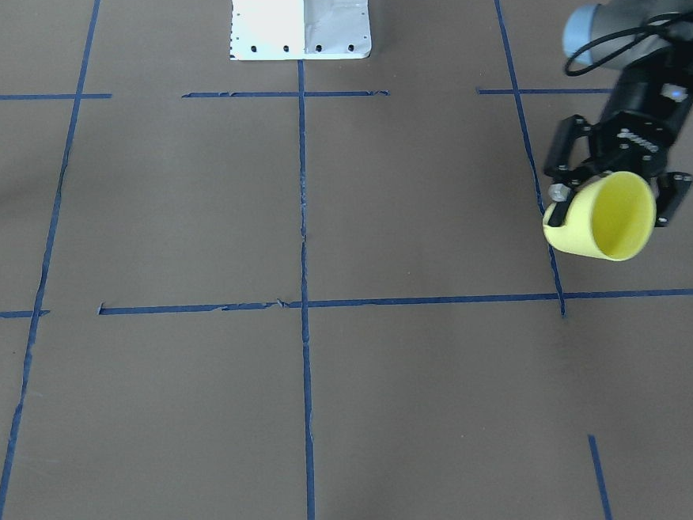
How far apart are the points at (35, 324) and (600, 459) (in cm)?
83.4
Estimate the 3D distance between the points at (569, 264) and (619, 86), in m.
0.410
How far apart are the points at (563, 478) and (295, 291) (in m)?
0.458
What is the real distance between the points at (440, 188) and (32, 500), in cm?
74.5
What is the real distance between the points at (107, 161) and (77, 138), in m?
0.072
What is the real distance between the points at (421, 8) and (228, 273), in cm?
66.5
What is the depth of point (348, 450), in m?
0.752
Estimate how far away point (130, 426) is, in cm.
75.3
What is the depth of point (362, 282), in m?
0.853
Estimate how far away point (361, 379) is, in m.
0.790
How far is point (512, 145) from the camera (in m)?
0.971
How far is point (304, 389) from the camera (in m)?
0.782
